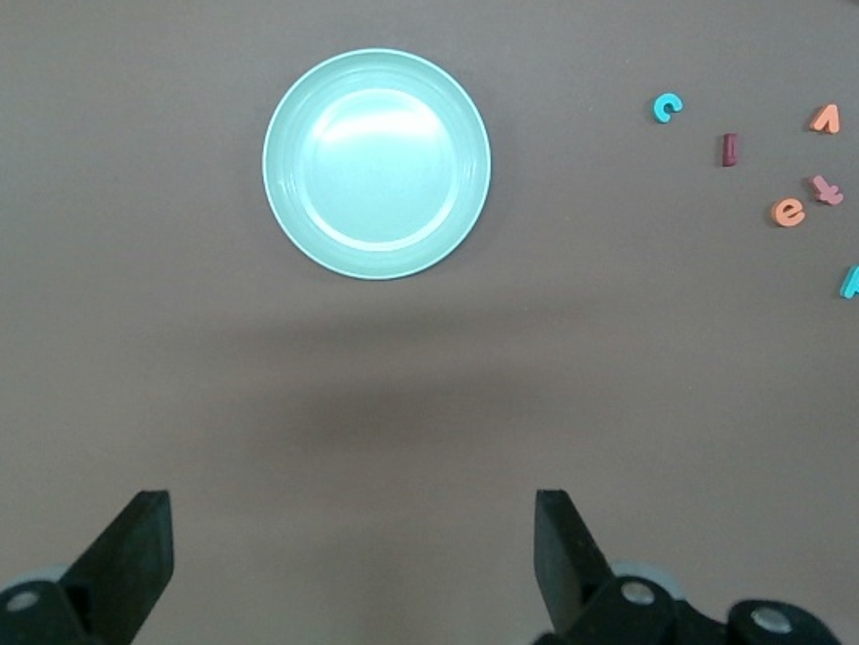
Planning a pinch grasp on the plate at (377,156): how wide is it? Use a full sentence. Measured across, the plate at (377,156) comes to 7.7in.
